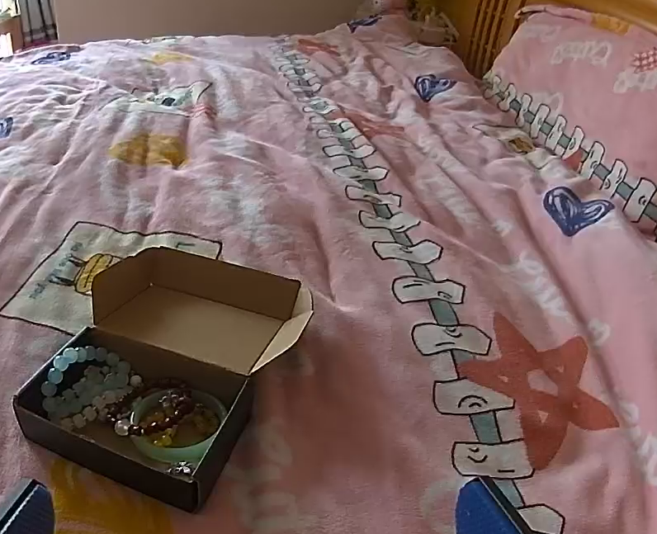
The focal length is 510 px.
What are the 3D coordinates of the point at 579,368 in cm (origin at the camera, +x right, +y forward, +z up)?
(24.6, 44.2, -8.8)

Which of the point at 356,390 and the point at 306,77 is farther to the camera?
the point at 306,77

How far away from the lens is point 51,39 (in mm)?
2147

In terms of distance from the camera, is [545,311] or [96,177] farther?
[96,177]

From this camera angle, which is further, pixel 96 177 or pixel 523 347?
pixel 96 177

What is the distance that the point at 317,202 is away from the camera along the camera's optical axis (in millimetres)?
622

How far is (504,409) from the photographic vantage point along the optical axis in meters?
0.40

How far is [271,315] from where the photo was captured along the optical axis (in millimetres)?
459

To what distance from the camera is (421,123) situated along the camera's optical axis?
35.41 inches

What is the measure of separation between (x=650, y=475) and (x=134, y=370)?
1.477 feet

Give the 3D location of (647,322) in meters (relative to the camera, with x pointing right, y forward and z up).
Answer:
(0.324, 0.436, -0.042)

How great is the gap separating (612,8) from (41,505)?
46.90 inches

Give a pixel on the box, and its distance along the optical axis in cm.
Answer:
(112, 455), 28.5 cm

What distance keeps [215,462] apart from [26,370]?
190 millimetres

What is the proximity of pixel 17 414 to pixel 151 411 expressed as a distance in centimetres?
10.2

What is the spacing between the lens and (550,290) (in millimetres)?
531

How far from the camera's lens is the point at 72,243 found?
1.691ft

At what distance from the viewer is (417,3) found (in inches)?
64.60
